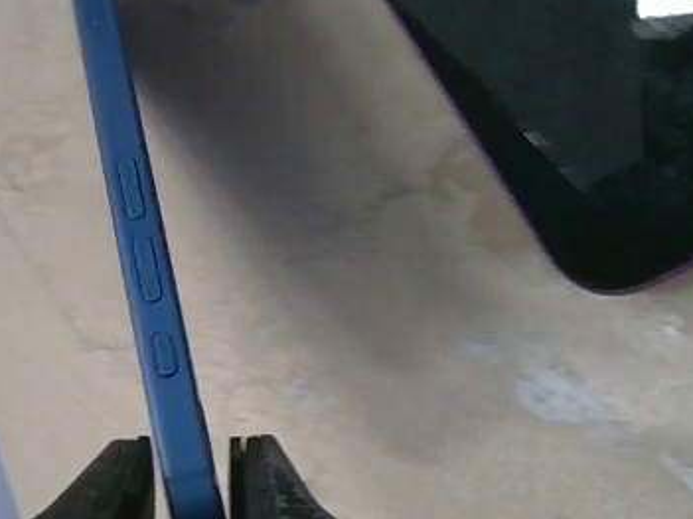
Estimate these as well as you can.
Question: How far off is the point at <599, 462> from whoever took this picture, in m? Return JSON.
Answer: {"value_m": 0.170}

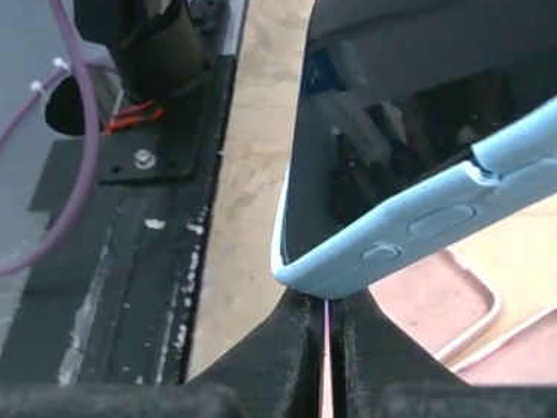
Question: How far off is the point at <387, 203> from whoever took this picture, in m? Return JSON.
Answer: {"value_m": 0.084}

